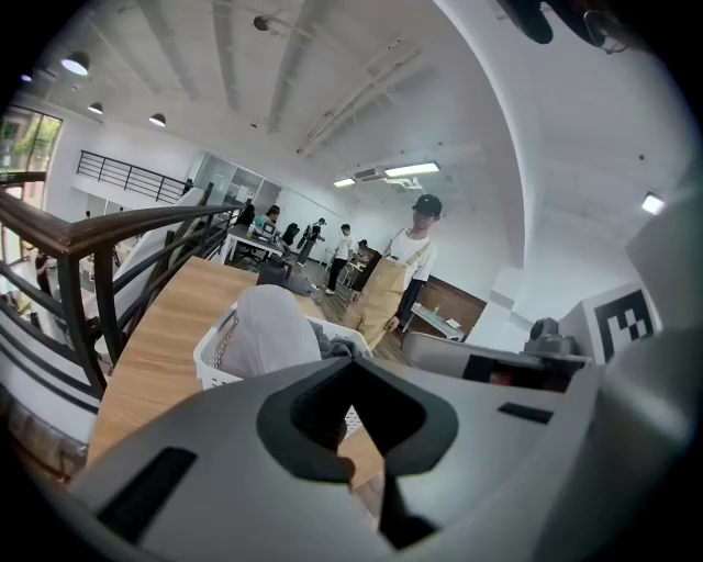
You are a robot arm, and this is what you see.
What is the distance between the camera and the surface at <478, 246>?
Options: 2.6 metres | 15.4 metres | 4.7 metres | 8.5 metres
2.6 metres
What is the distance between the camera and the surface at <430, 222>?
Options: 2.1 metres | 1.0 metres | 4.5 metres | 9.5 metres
1.0 metres
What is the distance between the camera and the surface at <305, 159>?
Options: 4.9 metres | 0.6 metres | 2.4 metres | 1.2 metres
4.9 metres
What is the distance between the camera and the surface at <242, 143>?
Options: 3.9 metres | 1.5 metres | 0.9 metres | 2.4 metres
3.9 metres
